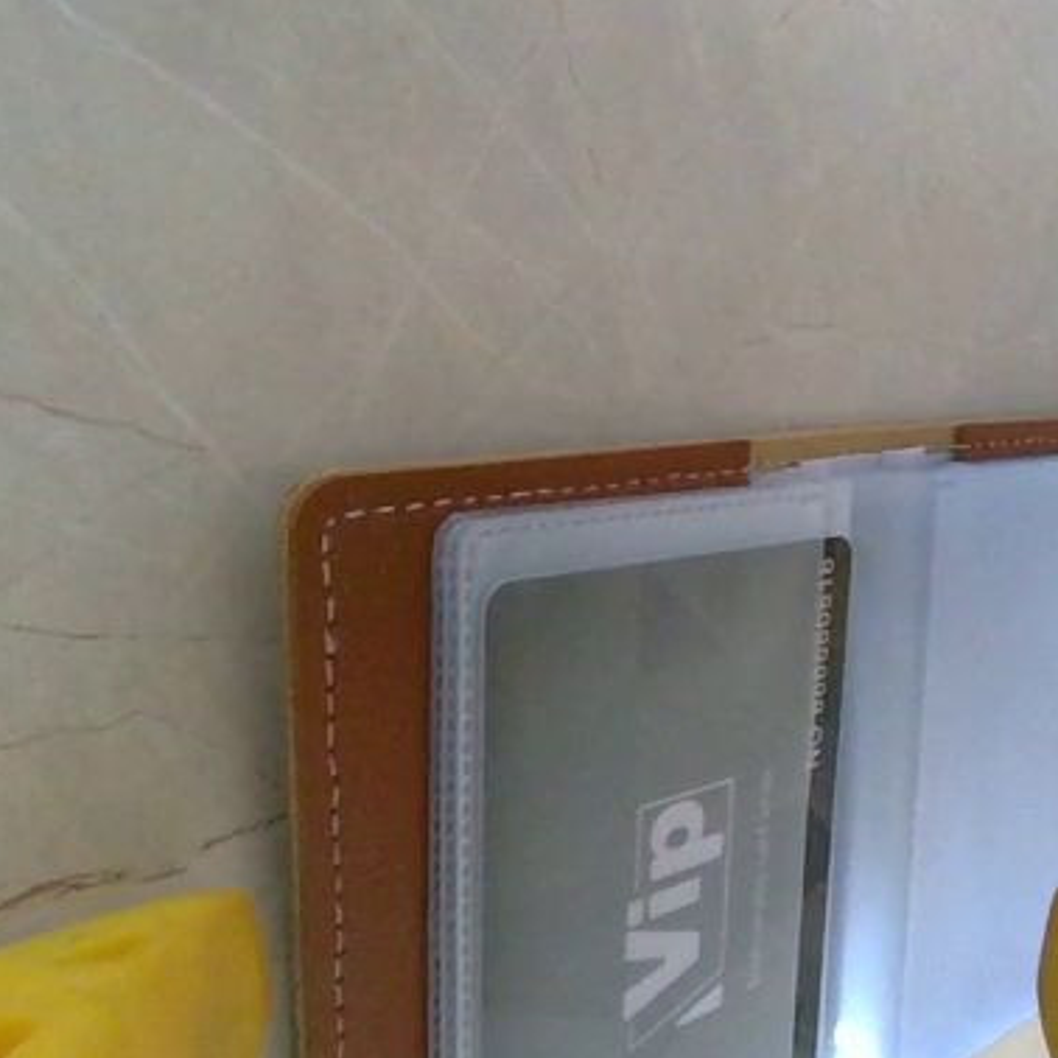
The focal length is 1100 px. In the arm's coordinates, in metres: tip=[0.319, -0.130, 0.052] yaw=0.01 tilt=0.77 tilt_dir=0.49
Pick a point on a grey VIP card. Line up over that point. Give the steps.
Grey VIP card: pixel (645, 894)
Spot straight below the gripper: (498, 862)
Offset right in the image ≈ 0.019 m
Offset up in the image ≈ -0.009 m
Image right, in the arm's axes = (cos(yaw), sin(yaw)) = (cos(0.01), sin(0.01)) = (1.000, 0.010)
Image up, in the arm's axes = (-sin(yaw), cos(yaw)) = (-0.010, 1.000)
Move = offset right · image right + offset up · image up = 0.019 · (1.000, 0.010) + (-0.009) · (-0.010, 1.000) = (0.019, -0.009) m
Goal = tip + move = (0.319, -0.130) + (0.019, -0.009) = (0.338, -0.139) m
Distance to move = √(0.019² + (-0.009)²) = 0.021 m
Lined up before moving (within 0.02 m)? 0.021 ≥ 0.02, so no
